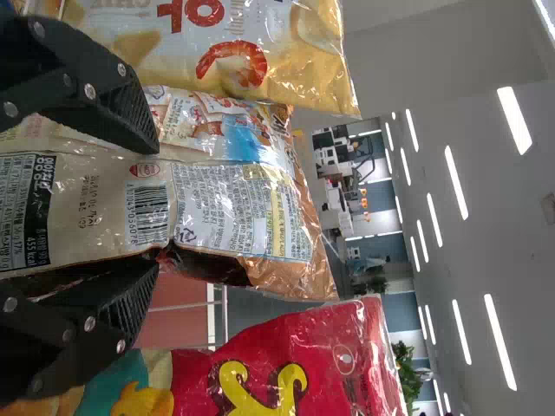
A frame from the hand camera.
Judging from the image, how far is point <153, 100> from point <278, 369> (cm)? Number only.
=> 16.5
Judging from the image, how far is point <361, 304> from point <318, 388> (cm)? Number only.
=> 5.5
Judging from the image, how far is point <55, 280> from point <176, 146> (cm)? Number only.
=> 8.7
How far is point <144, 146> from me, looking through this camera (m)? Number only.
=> 0.160
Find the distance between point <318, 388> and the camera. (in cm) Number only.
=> 16.1
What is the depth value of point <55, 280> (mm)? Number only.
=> 153
